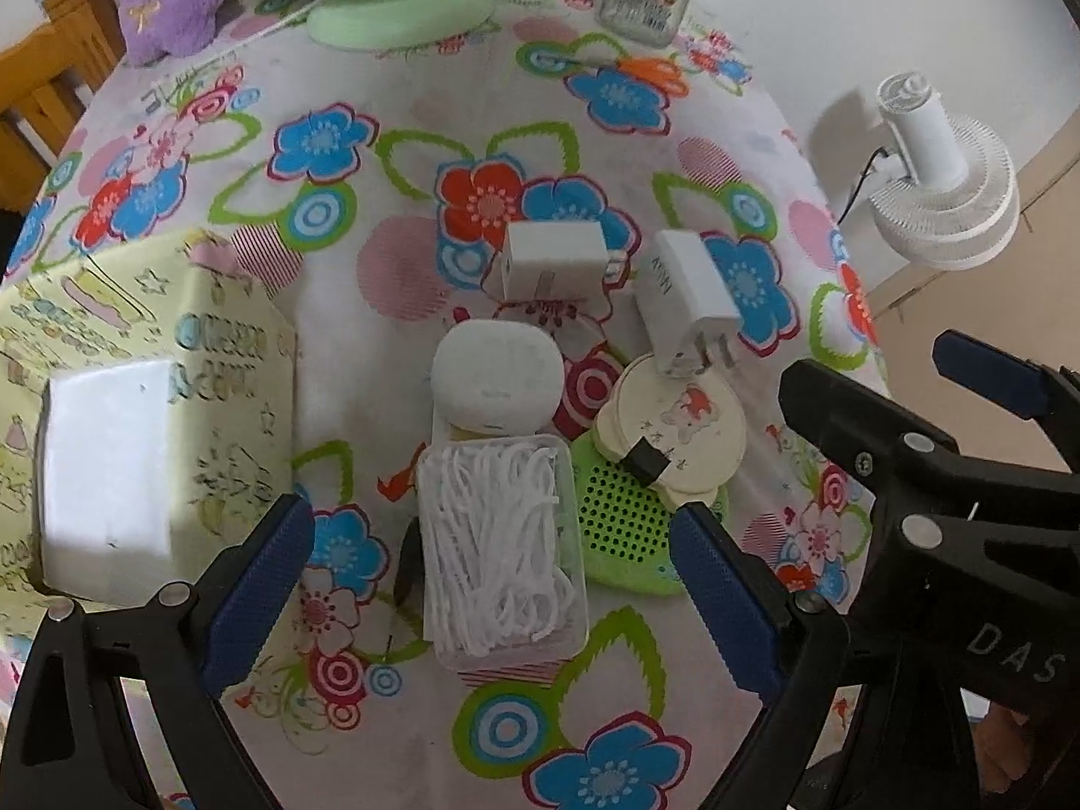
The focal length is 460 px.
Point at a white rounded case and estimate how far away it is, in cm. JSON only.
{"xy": [496, 377], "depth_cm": 17.7}
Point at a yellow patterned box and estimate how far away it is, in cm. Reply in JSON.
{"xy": [113, 403], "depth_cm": 19.2}
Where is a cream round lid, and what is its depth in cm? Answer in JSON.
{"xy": [675, 429], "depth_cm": 19.9}
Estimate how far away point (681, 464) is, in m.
0.191
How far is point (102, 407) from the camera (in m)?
0.190
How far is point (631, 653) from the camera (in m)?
0.179
